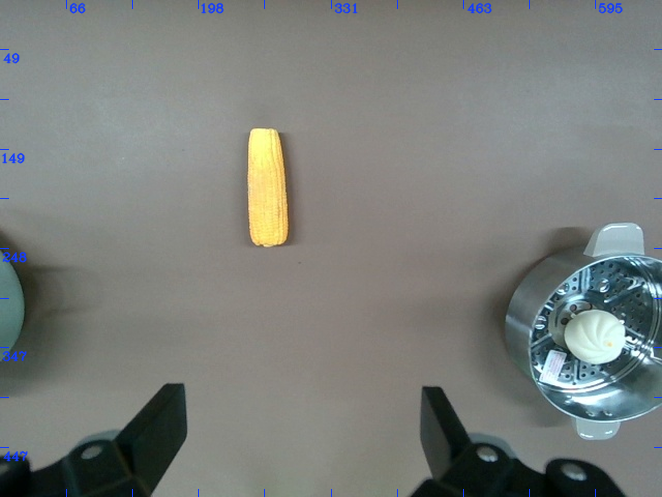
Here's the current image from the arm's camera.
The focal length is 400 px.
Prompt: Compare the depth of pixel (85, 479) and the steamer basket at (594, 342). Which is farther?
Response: the steamer basket at (594, 342)

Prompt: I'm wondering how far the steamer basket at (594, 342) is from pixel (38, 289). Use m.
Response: approx. 0.806 m

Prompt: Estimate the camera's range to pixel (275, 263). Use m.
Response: approx. 0.582 m

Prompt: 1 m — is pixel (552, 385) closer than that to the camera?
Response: yes

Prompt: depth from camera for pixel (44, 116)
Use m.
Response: approx. 0.537 m

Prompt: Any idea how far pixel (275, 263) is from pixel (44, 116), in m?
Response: approx. 0.369 m

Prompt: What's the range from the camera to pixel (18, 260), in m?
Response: approx. 0.575 m

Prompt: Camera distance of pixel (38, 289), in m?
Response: approx. 0.584 m

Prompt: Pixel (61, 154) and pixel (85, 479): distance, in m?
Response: approx. 0.582 m

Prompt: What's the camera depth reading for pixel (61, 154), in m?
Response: approx. 0.547 m

